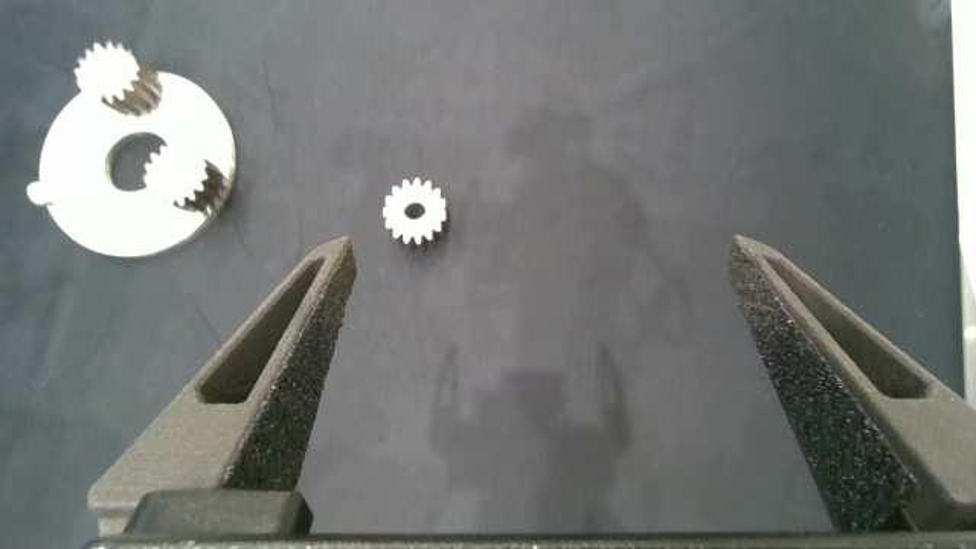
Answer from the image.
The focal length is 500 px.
Query: I want to know how far the plate located at 92,214 is from the smaller gear located at 412,212. No need to be exact.
Result: 23 cm
Query: Could a parallel gripper set to 6 cm close around the smaller gear located at 412,212? Reply YES or NO.
Result: YES
Query: What's the distance to the plate located at 92,214 from the camera position? No need to be exact.
Result: 35 cm
